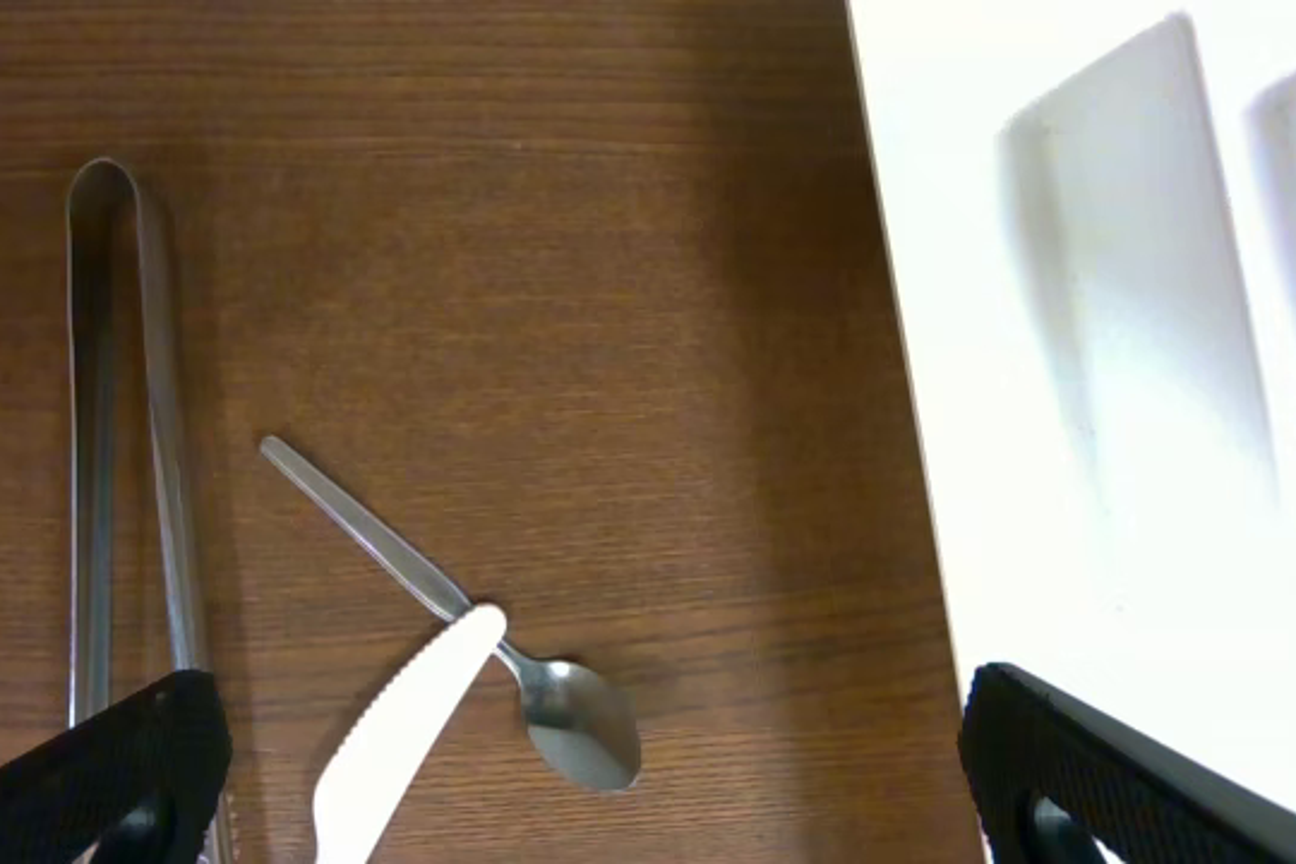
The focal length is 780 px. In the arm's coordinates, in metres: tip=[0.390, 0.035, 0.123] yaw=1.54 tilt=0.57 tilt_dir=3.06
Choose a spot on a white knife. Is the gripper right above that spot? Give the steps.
White knife: pixel (370, 769)
Spot straight below the gripper: (580, 603)
Offset right in the image ≈ -0.058 m
Offset up in the image ≈ -0.046 m
Image right, in the arm's axes = (cos(yaw), sin(yaw)) = (cos(1.54), sin(1.54)) = (0.031, 1.000)
Image up, in the arm's axes = (-sin(yaw), cos(yaw)) = (-1.000, 0.031)
Move = offset right * image right + offset up * image up = -0.058 * (0.031, 1.000) + (-0.046) * (-1.000, 0.031) = (0.044, -0.059) m
New position = tip + move = (0.390, 0.035) + (0.044, -0.059) = (0.434, -0.024) m
Distance to move = sqrt(0.044^2 + (-0.059)^2) = 0.074 m
Lined up (within 0.02 m)? 0.074 >= 0.02, so no
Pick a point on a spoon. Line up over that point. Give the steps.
Spoon: pixel (579, 716)
Spot straight below the gripper: (580, 603)
Offset right in the image ≈ 0.000 m
Offset up in the image ≈ -0.029 m
Image right, in the arm's axes = (cos(yaw), sin(yaw)) = (cos(1.54), sin(1.54)) = (0.031, 1.000)
Image up, in the arm's axes = (-sin(yaw), cos(yaw)) = (-1.000, 0.031)
Move = offset right * image right + offset up * image up = 0.000 * (0.031, 1.000) + (-0.029) * (-1.000, 0.031) = (0.029, -0.001) m
New position = tip + move = (0.390, 0.035) + (0.029, -0.001) = (0.419, 0.034) m
Distance to move = sqrt(0.029^2 + (-0.001)^2) = 0.029 m
Lined up before moving (within 0.02 m)? 0.029 >= 0.02, so no
